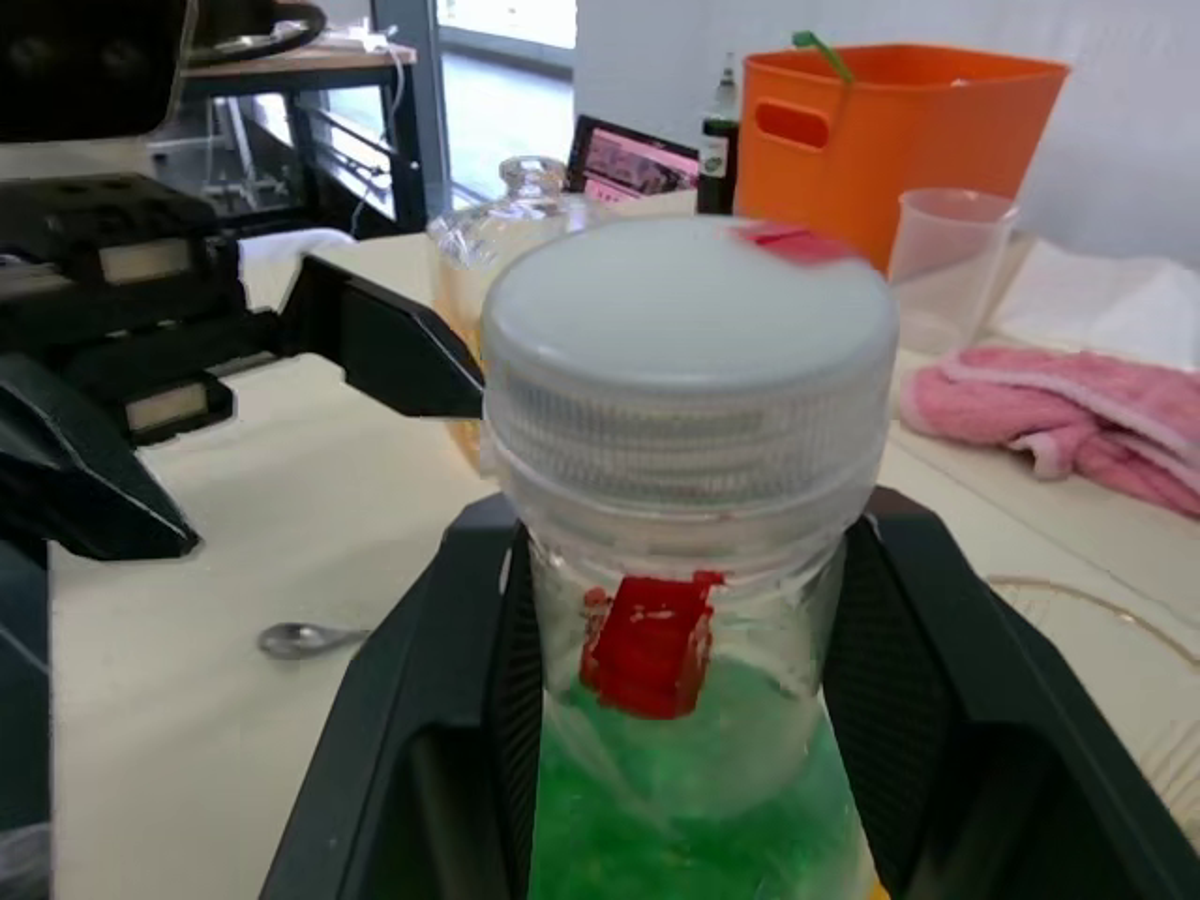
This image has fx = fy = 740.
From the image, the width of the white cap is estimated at 1.4 inches.
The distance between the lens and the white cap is 2.2 inches.
